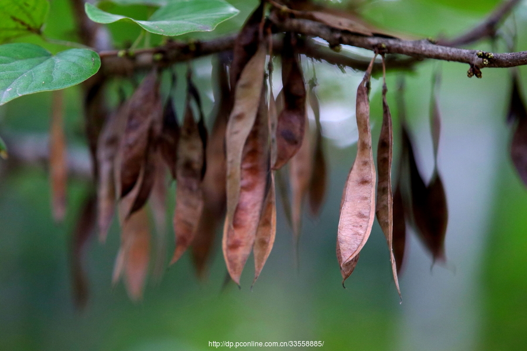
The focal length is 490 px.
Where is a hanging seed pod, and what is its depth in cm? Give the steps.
Position in the image: (386, 179)
Opposite edges: (382, 58), (400, 296)
Span in the image = √((400 − 382)² + (296 − 58)²) = 239 px
Physical span ≈ 8.8 cm
Depth = focal length × physical span / span in the image = 490 × 8.8 / 239 = 18.0 cm
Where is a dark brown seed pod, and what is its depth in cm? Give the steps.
Position in the image: (290, 105)
Opposite edges: (282, 166), (294, 34)
Span in the image = √((294 − 282)² + (166 − 34)²) = 133 px
Physical span ≈ 5.7 cm
Depth = focal length × physical span / span in the image = 490 × 5.7 / 133 = 21.0 cm
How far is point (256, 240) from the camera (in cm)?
19.6
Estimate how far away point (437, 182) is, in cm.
22.8
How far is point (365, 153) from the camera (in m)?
0.179
